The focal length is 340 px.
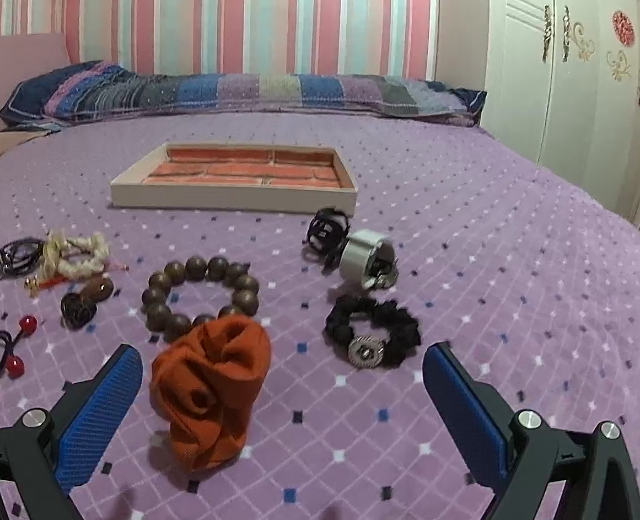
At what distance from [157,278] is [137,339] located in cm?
5.7

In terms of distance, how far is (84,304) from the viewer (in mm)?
212

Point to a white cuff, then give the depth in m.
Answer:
(365,254), 0.258 m

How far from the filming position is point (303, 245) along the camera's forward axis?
1.147 feet

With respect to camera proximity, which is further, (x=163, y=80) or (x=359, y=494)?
(x=163, y=80)

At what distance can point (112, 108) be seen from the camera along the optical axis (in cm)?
109.6

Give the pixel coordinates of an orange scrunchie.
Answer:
(214,392)

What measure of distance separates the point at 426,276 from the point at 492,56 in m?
1.403

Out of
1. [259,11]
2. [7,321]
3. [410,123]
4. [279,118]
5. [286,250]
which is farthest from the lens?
[259,11]

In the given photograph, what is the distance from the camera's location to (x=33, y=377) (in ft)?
0.547

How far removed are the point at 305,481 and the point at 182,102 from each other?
51.97 inches

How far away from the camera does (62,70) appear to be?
120.5 cm

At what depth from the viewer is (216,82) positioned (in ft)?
3.822

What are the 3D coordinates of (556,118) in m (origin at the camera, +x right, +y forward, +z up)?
(1.210, 1.292, 0.682)

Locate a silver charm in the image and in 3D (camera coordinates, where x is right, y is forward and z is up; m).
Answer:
(366, 351), at (0.031, 0.215, -0.059)

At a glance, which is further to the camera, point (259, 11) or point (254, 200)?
point (259, 11)

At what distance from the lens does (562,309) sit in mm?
276

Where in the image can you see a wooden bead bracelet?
(200, 295)

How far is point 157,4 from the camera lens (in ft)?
4.487

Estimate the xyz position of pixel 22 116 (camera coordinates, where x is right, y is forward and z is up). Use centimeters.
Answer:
(-134.5, 101.0, 66.6)

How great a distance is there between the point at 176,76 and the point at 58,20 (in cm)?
106.3
